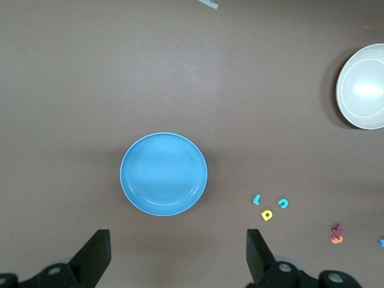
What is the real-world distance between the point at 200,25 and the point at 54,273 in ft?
1.71

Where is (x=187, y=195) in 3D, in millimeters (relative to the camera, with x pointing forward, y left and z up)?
(561, 17, -119)

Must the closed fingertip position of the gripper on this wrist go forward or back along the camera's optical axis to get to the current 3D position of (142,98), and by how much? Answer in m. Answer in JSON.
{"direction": "forward", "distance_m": 0.357}

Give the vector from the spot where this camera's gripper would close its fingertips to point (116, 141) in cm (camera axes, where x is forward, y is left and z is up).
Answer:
(36.8, 16.7, 7.3)

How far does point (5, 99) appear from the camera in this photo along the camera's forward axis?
49.4 cm

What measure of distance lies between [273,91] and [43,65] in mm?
512

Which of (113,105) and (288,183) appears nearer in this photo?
(113,105)

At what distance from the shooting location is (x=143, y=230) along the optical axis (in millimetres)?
576

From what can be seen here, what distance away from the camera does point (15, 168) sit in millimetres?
521

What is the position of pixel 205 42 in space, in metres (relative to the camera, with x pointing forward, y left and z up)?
(0.513, -0.024, 0.230)

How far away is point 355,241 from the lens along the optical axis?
64.1cm

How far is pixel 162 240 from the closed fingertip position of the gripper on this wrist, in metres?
0.46

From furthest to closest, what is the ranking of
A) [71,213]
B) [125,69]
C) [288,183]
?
[288,183] → [71,213] → [125,69]

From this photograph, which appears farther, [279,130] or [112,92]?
[279,130]

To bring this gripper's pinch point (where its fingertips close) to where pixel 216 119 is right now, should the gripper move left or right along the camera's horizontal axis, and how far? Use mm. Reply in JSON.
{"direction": "right", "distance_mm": 63}

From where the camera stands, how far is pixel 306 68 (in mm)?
545

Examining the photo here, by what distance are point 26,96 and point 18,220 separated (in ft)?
0.95

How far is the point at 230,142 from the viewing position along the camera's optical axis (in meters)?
0.56

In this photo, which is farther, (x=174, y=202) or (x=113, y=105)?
(x=174, y=202)

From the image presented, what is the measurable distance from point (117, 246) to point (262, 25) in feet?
2.05

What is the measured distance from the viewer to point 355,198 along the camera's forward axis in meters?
0.62

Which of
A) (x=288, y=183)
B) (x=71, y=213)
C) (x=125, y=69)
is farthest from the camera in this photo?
(x=288, y=183)

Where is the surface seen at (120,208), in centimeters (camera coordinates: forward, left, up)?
(56.0, 17.8, -14.9)

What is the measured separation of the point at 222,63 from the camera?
0.52 m

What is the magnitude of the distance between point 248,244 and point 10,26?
0.60 metres

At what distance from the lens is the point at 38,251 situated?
55.8 cm

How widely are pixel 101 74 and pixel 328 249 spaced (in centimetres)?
73.7
